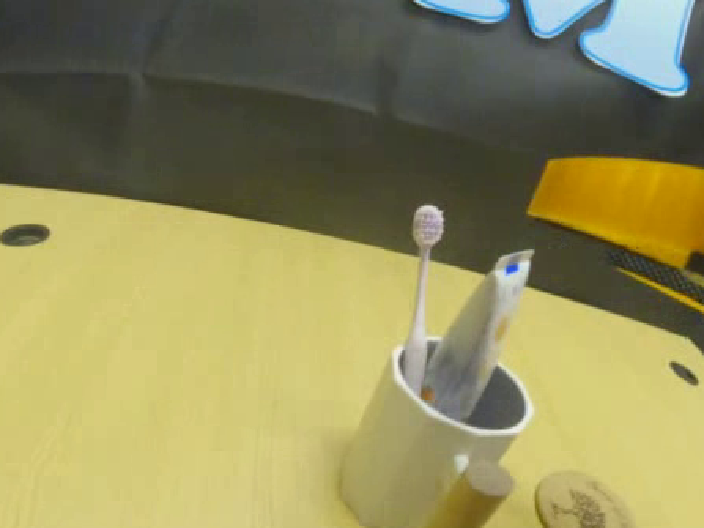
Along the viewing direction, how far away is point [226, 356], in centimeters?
The depth is 36.9 cm.

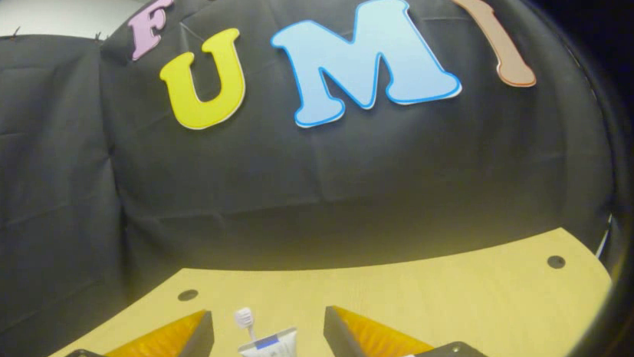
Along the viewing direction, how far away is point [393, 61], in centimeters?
The depth is 42.1 cm.

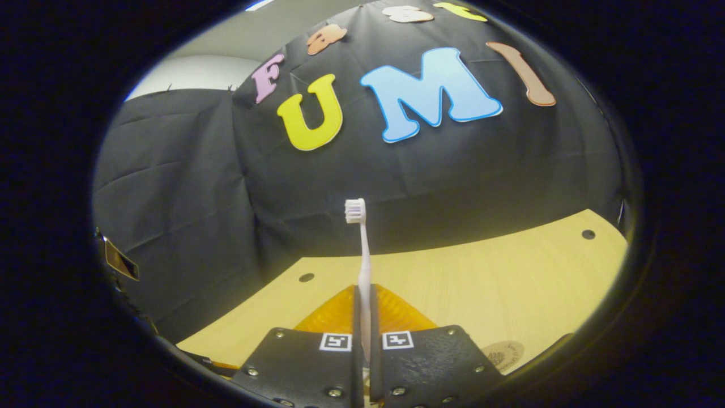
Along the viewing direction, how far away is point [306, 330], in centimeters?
The depth is 7.2 cm.

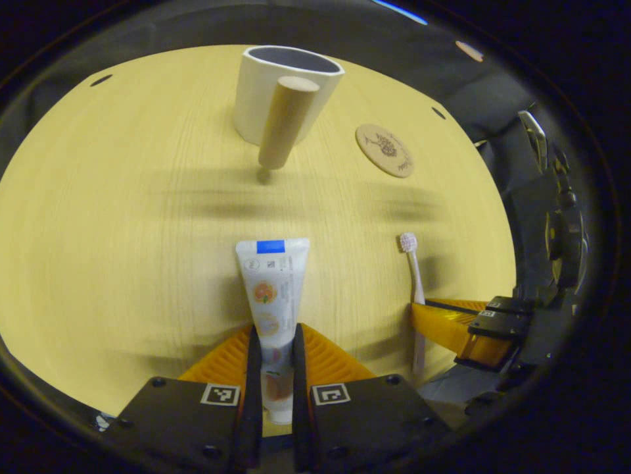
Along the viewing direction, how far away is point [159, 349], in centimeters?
The depth is 10.3 cm.

